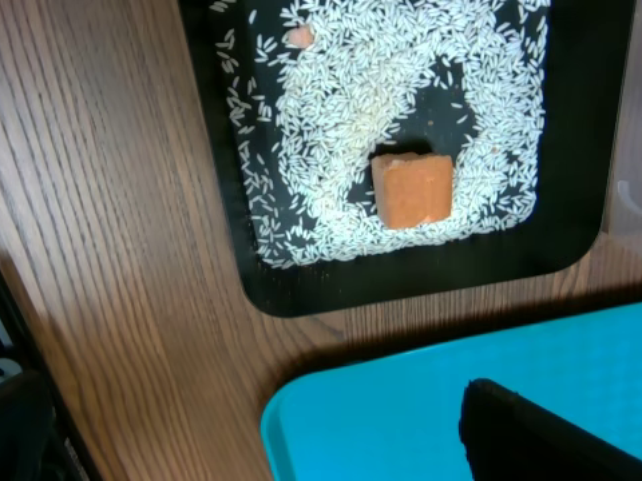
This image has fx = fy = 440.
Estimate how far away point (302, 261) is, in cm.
26.4
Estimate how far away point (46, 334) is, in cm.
28.3
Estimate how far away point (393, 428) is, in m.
0.326
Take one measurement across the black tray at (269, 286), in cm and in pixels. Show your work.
Actual size: about 21.4 cm
Opposite edges: (213, 158), (610, 158)
Size in the image = 610 - 213 = 397 px
